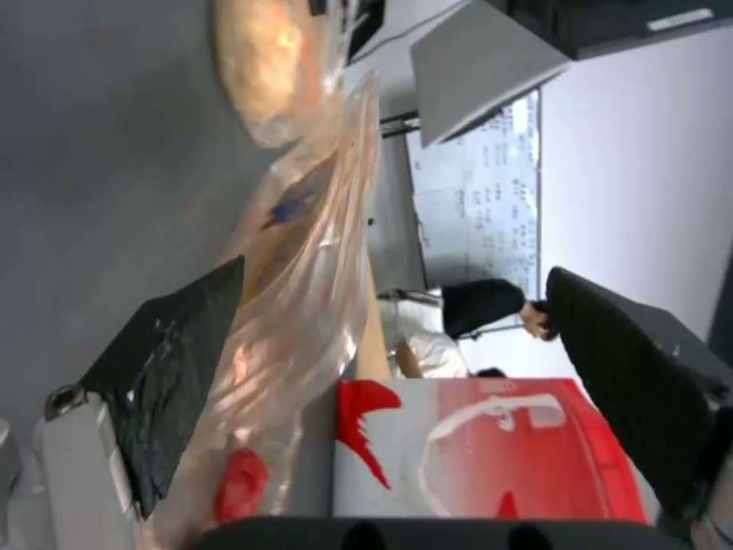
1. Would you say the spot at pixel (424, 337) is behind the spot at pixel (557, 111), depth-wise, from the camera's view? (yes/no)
No.
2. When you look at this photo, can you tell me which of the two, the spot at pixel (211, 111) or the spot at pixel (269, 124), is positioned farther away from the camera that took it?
spot at pixel (269, 124)
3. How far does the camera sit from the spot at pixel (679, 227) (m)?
2.77
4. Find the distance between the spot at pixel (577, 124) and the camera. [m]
2.55
